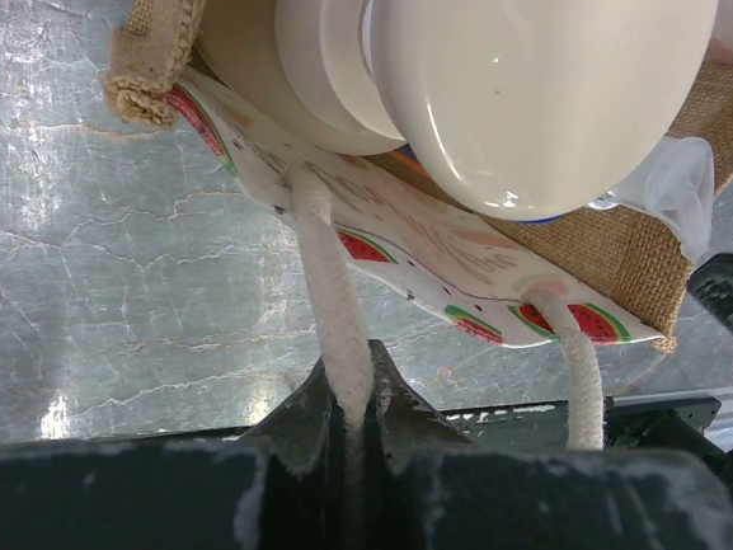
the surface at (x=80, y=79)–the surface at (x=276, y=222) distance (metres) ... 0.112
the surface at (x=651, y=415)–the surface at (x=596, y=393) distance (metres) ... 0.424
the surface at (x=74, y=255)–the surface at (x=64, y=28) distance (metres) ... 0.103
